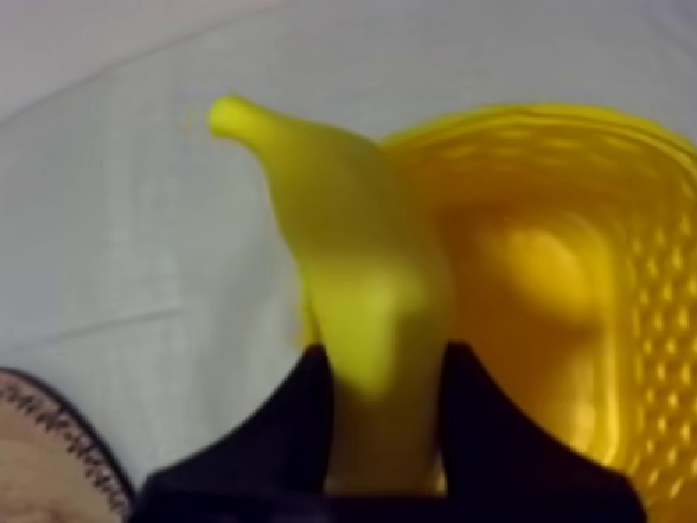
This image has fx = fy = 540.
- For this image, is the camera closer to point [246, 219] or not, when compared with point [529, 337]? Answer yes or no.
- No
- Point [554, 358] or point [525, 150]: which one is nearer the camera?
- Point [525, 150]
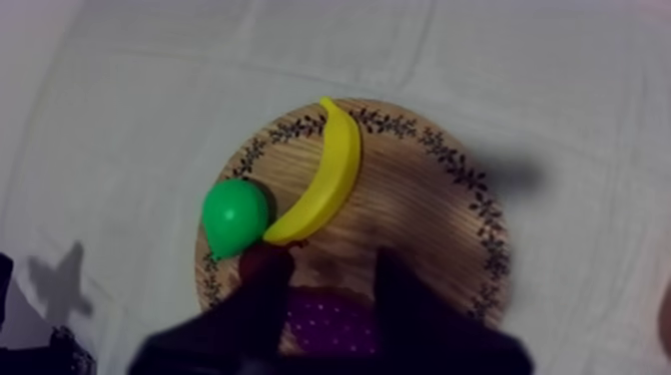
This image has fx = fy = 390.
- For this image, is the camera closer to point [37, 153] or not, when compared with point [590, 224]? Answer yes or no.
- No
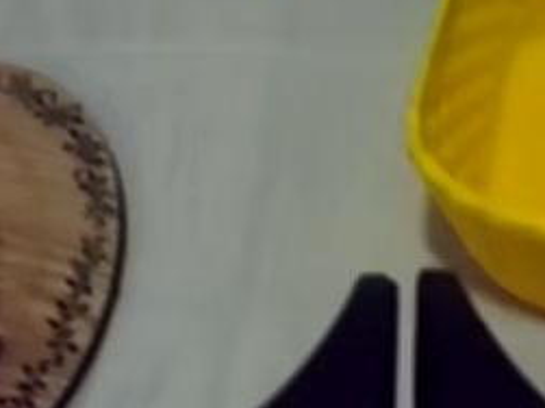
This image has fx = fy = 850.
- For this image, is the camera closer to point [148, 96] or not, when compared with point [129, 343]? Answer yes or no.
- No
